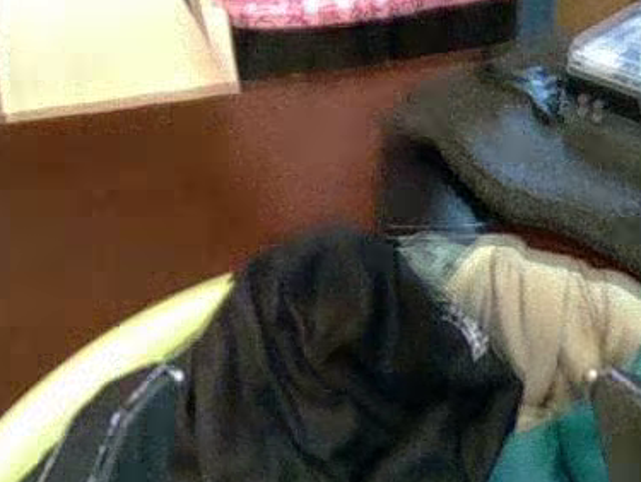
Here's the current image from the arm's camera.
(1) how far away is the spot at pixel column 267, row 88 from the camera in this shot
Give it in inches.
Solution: about 25.6 inches
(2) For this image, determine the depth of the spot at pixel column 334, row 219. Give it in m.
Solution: about 0.483 metres
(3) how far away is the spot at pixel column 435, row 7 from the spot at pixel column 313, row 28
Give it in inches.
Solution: about 4.8 inches
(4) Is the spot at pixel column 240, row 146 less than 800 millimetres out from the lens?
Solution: yep
